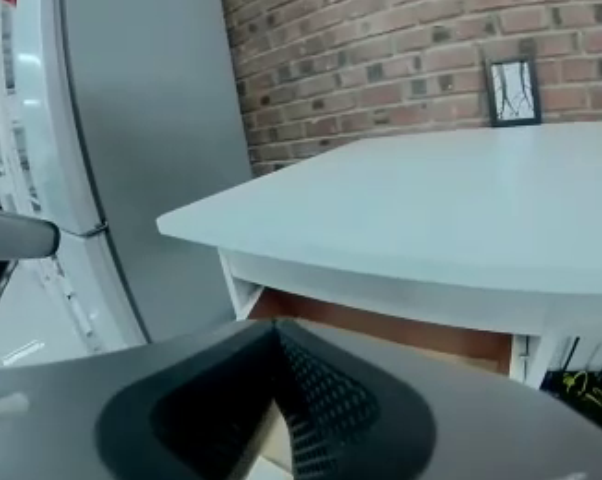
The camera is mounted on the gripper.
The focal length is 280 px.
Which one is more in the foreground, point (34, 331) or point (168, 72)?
Point (168, 72).
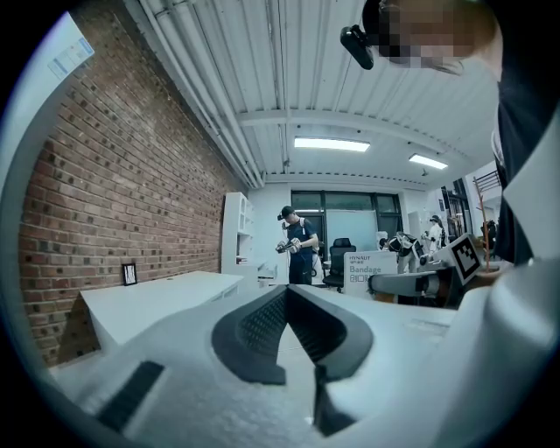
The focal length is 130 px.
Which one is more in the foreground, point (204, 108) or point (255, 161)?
Point (204, 108).
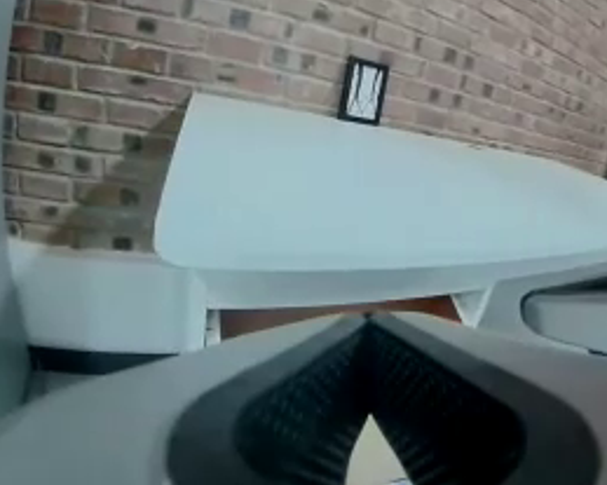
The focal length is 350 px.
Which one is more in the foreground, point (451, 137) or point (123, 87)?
Point (123, 87).
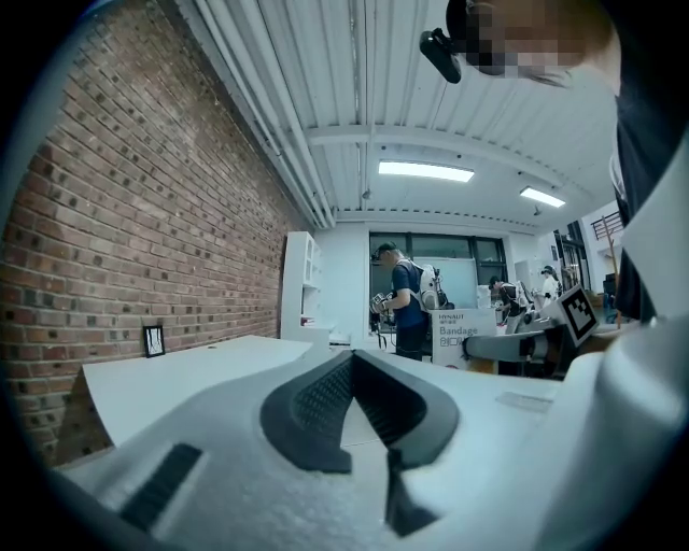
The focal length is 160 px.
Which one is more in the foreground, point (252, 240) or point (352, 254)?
Point (252, 240).
